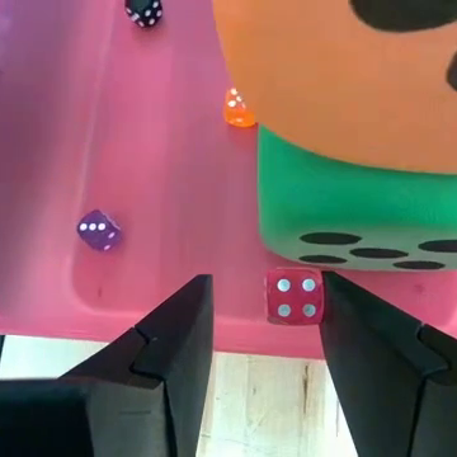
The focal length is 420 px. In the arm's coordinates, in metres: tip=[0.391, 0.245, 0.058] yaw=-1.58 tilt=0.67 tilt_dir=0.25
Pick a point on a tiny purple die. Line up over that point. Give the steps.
Tiny purple die: at (99, 230)
Going straight down, the gripper lands at: (273, 297)
Offset right in the image ≈ -0.079 m
Offset up in the image ≈ 0.036 m
Image right, in the arm's axes = (cos(yaw), sin(yaw)) = (cos(-1.58), sin(-1.58)) = (-0.009, -1.000)
Image up, in the arm's axes = (-sin(yaw), cos(yaw)) = (1.000, -0.009)
Move = offset right × image right + offset up × image up = -0.079 × (-0.009, -1.000) + 0.036 × (1.000, -0.009) = (0.037, 0.079) m
Goal = tip + move = (0.391, 0.245) + (0.037, 0.079) = (0.428, 0.324) m
Length of the move = √(0.037² + 0.079²) = 0.087 m
Lined up already (within 0.02 m)? 0.087 ≥ 0.02, so no
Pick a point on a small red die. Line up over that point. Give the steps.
Small red die: at (293, 284)
Going straight down, the gripper lands at: (273, 297)
Offset right in the image ≈ 0.006 m
Offset up in the image ≈ 0.003 m
Image right, in the arm's axes = (cos(yaw), sin(yaw)) = (cos(-1.58), sin(-1.58)) = (-0.009, -1.000)
Image up, in the arm's axes = (-sin(yaw), cos(yaw)) = (1.000, -0.009)
Move = offset right × image right + offset up × image up = 0.006 × (-0.009, -1.000) + 0.003 × (1.000, -0.009) = (0.003, -0.006) m
Goal = tip + move = (0.391, 0.245) + (0.003, -0.006) = (0.394, 0.239) m
Length of the move = √(0.003² + (-0.006)²) = 0.007 m
Lined up already (within 0.02 m)? 0.007 < 0.02, so yes
